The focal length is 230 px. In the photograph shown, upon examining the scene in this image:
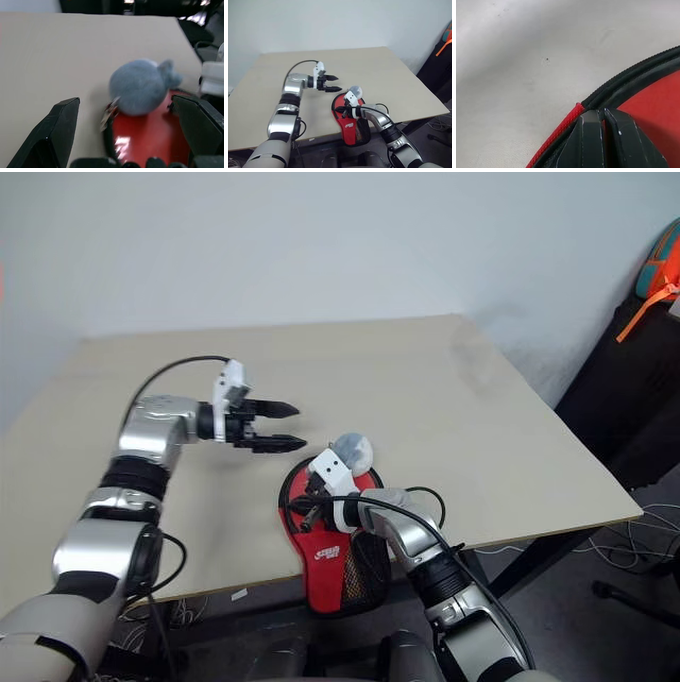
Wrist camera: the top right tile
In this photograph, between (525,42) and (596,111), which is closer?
(596,111)

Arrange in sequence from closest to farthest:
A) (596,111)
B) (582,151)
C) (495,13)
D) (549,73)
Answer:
(582,151), (596,111), (549,73), (495,13)

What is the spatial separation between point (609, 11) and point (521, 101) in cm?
10.6

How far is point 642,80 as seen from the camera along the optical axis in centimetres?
11.9

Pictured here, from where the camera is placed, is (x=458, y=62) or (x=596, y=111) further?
(x=458, y=62)

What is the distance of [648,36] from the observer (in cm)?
16.4

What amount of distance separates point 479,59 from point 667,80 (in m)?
0.160

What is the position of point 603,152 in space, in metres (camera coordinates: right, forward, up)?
(0.011, 0.068, -0.021)

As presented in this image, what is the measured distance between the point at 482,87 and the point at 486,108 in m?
0.023

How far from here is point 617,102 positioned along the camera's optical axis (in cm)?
11.6

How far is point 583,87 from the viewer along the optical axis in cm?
15.3

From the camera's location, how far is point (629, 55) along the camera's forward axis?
0.521ft

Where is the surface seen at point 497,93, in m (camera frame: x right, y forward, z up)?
(-0.054, 0.174, -0.007)

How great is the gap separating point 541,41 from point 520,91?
0.052 m

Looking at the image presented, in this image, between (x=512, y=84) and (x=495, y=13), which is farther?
(x=495, y=13)

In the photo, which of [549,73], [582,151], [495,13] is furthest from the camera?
[495,13]

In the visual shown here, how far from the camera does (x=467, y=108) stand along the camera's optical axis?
174mm

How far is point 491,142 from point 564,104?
0.053m

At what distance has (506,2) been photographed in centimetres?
25.1

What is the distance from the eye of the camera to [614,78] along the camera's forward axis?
0.121 m

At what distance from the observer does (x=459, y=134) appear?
0.161 m

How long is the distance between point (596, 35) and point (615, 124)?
0.112 m

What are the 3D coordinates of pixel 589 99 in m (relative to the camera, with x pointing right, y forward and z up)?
(0.011, 0.118, -0.008)
